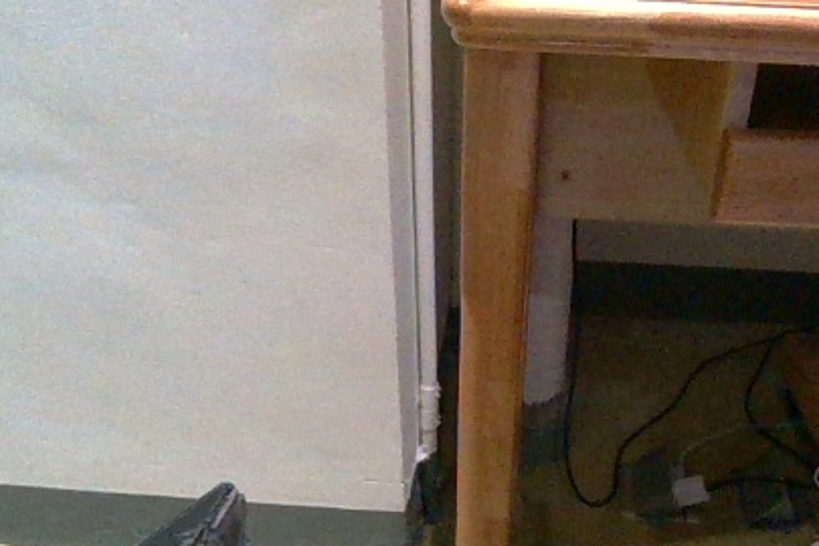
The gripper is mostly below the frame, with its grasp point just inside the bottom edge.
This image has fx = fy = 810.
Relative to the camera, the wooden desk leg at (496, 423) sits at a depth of 52.5cm.
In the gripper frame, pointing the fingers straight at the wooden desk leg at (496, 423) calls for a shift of 0.7cm to the left and 23.4cm down.
